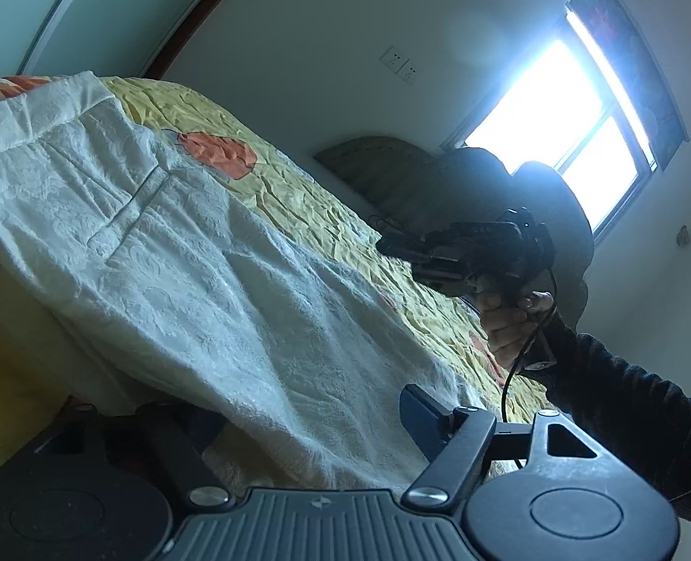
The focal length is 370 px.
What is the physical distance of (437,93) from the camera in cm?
141.7

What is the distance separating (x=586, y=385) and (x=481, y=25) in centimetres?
159.6

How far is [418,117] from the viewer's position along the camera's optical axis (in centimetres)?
145.7

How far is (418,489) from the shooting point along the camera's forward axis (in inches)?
2.49

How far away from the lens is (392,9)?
1.237 meters

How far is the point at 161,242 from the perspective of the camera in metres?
0.181

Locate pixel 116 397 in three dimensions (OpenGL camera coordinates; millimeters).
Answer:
(-75, -38, -102)

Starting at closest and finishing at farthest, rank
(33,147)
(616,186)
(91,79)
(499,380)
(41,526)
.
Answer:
(41,526) → (33,147) → (91,79) → (499,380) → (616,186)

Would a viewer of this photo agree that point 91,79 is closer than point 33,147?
No

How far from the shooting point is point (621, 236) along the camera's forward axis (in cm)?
187.1

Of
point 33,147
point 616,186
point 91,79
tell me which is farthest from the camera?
point 616,186

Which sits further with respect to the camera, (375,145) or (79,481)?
(375,145)

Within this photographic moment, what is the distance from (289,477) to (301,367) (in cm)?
6.4

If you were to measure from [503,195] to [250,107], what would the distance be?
1.183m

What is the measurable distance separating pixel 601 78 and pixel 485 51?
77.6 cm

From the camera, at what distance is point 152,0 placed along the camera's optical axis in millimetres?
786

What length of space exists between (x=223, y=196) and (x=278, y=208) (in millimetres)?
173

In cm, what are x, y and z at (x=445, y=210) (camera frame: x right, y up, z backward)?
(45.0, 31.4, -161.0)

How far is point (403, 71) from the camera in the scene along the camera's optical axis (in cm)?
136.3

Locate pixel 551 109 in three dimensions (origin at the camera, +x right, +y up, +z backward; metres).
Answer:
(1.038, 0.863, -1.516)

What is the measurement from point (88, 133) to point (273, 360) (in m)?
0.184

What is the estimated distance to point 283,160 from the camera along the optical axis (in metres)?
0.699

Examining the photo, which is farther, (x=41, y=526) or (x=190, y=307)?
(x=190, y=307)
